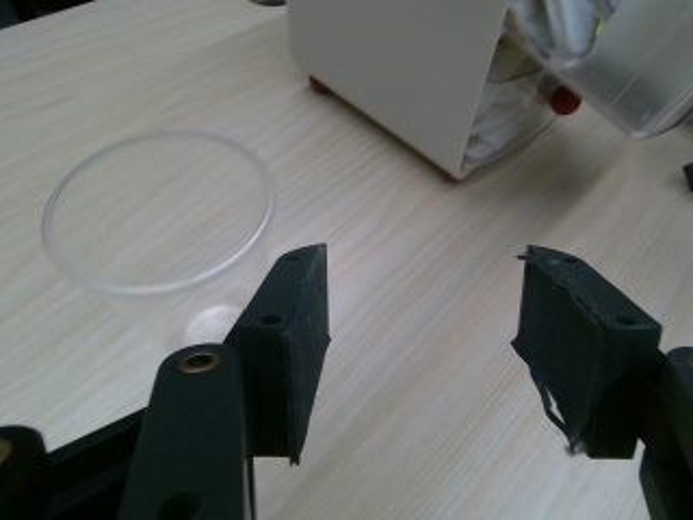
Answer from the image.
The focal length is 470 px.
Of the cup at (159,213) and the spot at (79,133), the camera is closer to the cup at (159,213).
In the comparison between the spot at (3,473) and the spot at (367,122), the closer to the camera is the spot at (3,473).
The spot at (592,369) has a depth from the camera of 73 millimetres.
